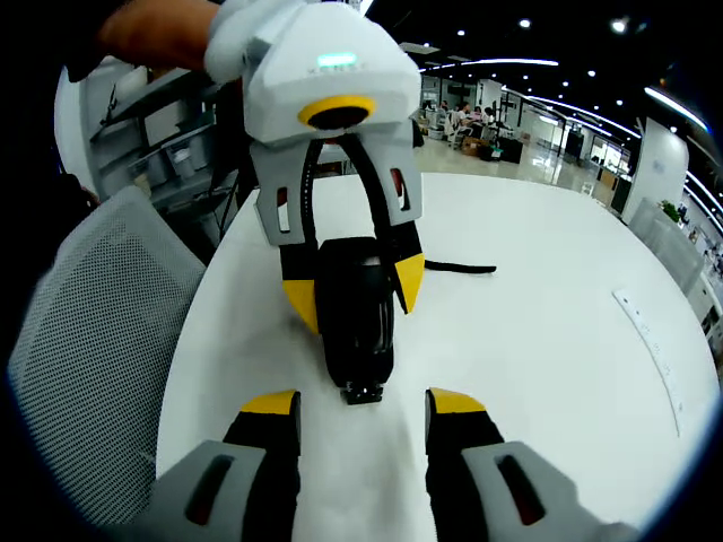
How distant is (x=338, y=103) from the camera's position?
0.063 m

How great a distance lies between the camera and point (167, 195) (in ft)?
2.655

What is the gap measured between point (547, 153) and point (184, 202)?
245.32 inches

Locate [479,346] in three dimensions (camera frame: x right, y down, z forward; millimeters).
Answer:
(98, 57, 184)

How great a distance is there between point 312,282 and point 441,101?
6343mm

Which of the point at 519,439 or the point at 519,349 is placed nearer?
the point at 519,439

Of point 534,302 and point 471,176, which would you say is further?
point 471,176

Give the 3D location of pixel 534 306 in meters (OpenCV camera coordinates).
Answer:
(0.185, 0.029, 0.213)

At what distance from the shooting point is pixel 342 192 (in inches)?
16.70

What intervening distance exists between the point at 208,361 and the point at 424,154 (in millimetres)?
4338

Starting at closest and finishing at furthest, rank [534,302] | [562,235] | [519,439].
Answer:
[519,439] → [534,302] → [562,235]

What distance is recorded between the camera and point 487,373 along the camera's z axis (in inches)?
6.48

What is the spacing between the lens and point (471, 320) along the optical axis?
0.206 m

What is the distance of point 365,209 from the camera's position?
36.8cm

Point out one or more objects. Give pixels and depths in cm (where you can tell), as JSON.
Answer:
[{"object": "thin black cable", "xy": [452, 268]}, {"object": "black tape measure", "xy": [356, 306], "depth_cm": 13.1}]

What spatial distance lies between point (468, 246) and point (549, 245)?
0.167 metres

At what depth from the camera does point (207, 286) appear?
0.242 metres

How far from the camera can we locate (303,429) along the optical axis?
137 millimetres
